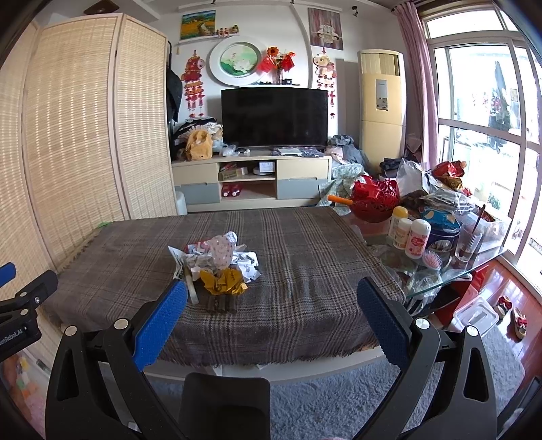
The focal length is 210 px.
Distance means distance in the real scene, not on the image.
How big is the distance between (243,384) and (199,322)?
0.593 feet

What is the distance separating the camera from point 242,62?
1.705m

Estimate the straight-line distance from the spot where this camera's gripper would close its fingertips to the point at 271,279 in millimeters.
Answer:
334

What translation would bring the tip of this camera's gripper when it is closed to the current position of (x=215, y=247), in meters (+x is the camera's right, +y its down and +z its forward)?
(-0.111, 0.013, 0.274)

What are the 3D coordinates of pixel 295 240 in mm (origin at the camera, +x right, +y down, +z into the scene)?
(73, 50, 600)

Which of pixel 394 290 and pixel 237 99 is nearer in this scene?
pixel 394 290

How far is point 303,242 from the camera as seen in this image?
23.08 inches

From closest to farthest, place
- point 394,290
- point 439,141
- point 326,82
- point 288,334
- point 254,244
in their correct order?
point 288,334, point 394,290, point 254,244, point 439,141, point 326,82

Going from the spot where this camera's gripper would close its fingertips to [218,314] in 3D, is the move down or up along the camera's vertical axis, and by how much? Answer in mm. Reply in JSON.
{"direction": "down", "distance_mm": 136}

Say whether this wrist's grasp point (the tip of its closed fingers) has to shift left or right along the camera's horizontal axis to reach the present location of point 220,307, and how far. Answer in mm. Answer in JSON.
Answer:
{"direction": "left", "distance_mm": 99}

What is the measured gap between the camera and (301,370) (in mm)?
523

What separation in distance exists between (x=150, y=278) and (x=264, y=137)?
71.70 inches

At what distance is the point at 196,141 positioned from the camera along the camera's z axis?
1648mm

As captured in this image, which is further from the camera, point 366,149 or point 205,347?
point 366,149

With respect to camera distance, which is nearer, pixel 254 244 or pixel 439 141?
pixel 254 244

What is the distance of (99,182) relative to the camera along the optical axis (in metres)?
0.693

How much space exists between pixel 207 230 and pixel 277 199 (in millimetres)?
1230

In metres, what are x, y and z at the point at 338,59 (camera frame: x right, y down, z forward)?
(0.773, -1.841, 1.727)

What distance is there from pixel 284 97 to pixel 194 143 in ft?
3.223

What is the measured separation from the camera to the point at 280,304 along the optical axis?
380mm

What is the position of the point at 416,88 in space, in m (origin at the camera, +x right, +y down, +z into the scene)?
(1.493, -1.370, 1.402)

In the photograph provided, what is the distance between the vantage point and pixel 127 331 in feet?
0.201

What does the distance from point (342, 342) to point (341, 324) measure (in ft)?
0.257

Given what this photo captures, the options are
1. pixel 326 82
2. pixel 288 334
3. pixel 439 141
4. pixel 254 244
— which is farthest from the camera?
pixel 326 82

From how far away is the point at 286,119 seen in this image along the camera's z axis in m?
1.903

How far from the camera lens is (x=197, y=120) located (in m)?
1.793

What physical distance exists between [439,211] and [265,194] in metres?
1.525
